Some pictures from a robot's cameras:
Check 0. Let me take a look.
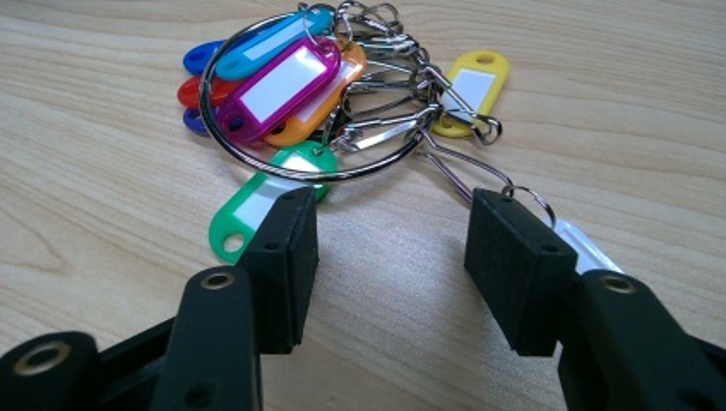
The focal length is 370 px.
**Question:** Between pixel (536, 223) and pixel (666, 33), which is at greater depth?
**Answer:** pixel (666, 33)

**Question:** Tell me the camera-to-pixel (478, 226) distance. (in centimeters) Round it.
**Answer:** 9 cm

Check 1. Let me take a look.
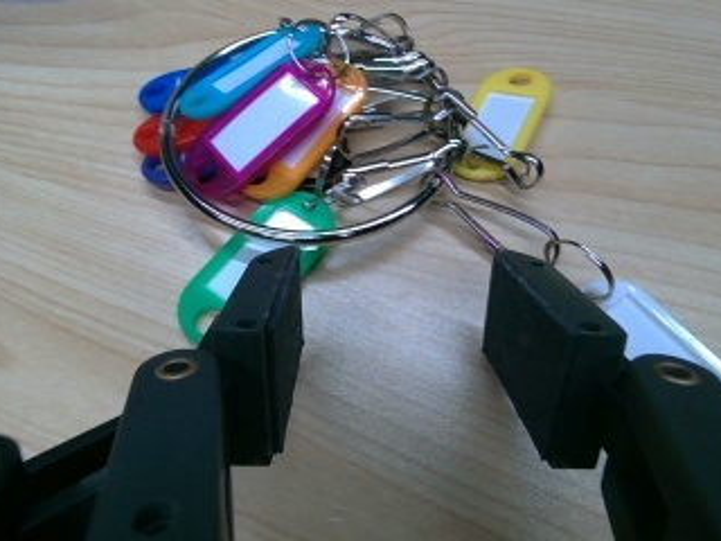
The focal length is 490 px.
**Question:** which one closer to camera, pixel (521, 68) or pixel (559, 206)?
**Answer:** pixel (559, 206)

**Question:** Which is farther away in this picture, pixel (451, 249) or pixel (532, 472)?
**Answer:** pixel (451, 249)

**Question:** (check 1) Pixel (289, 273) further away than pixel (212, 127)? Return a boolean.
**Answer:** false

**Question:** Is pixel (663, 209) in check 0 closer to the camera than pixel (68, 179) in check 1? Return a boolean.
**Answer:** true

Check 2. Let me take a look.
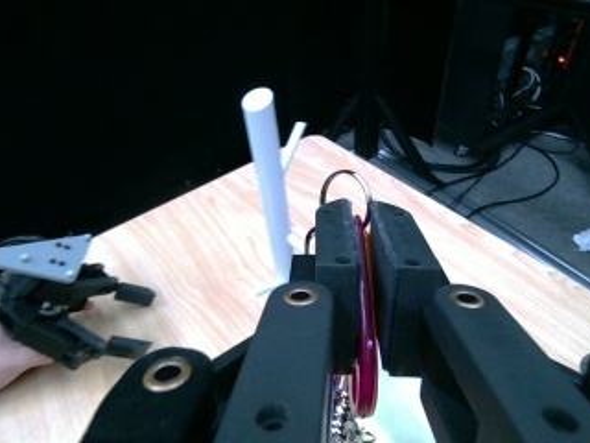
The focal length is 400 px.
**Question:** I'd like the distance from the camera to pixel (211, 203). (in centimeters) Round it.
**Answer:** 61 cm

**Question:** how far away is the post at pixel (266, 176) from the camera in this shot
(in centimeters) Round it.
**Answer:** 29 cm

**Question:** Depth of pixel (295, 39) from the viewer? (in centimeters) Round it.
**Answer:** 125 cm

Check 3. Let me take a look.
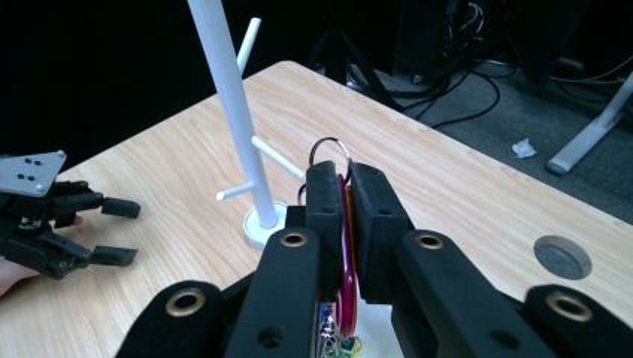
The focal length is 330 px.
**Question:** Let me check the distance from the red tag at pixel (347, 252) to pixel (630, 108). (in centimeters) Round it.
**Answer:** 196 cm

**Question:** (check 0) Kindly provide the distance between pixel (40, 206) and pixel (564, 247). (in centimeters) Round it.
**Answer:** 15 cm

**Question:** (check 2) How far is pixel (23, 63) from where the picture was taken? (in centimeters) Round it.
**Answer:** 81 cm

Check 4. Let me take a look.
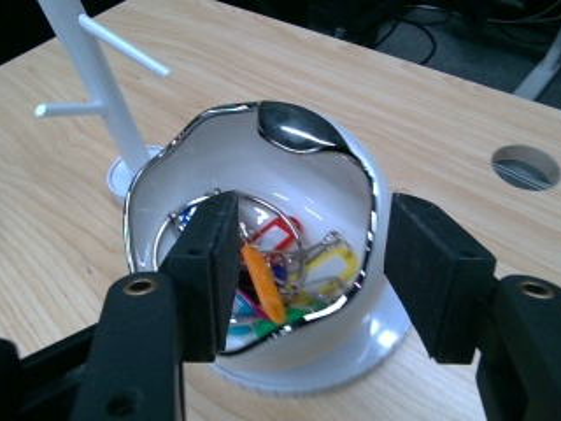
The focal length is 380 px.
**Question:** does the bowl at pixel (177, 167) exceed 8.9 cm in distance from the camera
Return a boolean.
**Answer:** true

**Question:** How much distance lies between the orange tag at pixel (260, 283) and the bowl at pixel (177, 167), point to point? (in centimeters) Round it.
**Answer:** 8 cm

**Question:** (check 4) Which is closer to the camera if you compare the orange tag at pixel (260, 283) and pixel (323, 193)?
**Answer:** the orange tag at pixel (260, 283)

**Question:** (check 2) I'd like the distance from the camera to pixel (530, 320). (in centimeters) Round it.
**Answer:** 40 cm

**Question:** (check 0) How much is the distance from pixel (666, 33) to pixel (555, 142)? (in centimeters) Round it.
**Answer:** 9 cm

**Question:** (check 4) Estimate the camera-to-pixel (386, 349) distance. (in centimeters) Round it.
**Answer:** 21 cm

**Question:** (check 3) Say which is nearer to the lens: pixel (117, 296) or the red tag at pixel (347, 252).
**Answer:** the red tag at pixel (347, 252)

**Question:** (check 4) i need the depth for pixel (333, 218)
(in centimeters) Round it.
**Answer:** 22 cm

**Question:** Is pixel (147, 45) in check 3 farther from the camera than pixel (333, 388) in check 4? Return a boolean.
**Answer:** true

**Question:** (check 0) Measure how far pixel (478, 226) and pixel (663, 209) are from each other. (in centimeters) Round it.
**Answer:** 8 cm

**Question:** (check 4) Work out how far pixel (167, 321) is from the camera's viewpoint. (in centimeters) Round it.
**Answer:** 6 cm

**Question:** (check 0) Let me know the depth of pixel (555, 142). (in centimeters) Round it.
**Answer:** 13 cm

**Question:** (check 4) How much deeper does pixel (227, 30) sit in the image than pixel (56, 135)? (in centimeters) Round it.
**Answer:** 10 cm

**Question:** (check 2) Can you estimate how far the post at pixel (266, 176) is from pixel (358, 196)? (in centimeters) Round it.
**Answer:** 31 cm

